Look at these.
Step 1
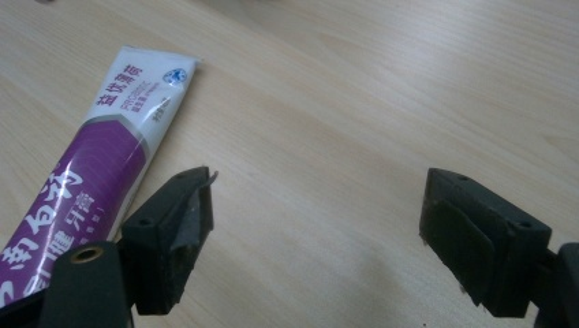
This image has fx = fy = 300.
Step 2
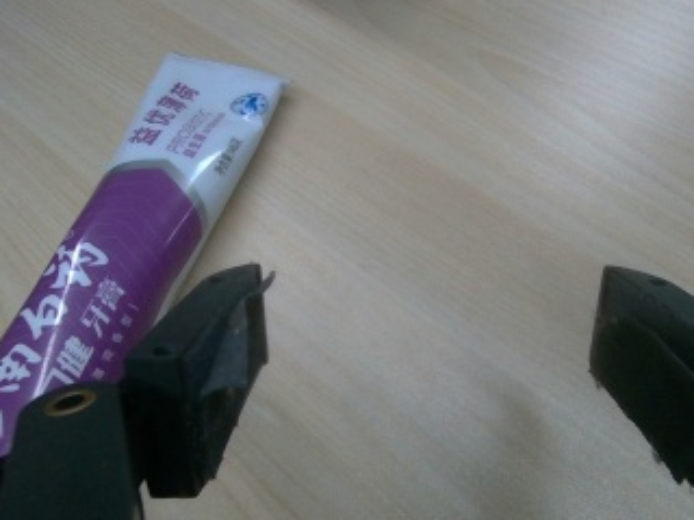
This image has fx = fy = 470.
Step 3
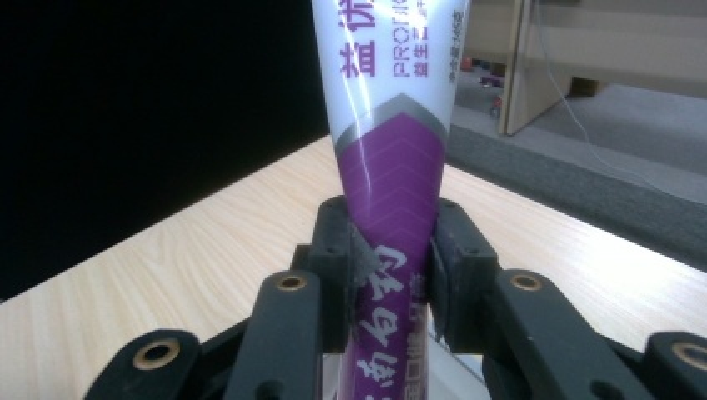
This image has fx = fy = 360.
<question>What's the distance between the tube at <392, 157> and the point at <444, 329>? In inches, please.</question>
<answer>1.5</answer>
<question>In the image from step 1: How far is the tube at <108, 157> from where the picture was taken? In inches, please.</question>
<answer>4.9</answer>
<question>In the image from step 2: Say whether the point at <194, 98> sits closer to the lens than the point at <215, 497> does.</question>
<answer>no</answer>
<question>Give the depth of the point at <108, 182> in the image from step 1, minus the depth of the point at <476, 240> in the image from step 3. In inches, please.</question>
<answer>1.6</answer>
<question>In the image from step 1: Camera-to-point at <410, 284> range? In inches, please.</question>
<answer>4.9</answer>
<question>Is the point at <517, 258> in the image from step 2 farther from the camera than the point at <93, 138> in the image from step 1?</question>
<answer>yes</answer>
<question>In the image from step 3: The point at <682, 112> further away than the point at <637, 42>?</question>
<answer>yes</answer>
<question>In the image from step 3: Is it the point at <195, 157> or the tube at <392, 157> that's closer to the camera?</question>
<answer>tube at <392, 157></answer>
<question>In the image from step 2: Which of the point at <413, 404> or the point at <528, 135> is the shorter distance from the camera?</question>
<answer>point at <413, 404></answer>
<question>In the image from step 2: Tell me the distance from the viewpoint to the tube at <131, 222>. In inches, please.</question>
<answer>5.0</answer>
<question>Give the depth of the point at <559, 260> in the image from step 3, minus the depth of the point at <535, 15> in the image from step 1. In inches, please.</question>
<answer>5.1</answer>
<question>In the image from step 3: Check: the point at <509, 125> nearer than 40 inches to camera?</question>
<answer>no</answer>
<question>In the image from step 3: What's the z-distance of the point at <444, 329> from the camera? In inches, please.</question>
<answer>3.1</answer>
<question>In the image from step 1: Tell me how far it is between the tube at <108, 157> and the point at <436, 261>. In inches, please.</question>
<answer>5.8</answer>
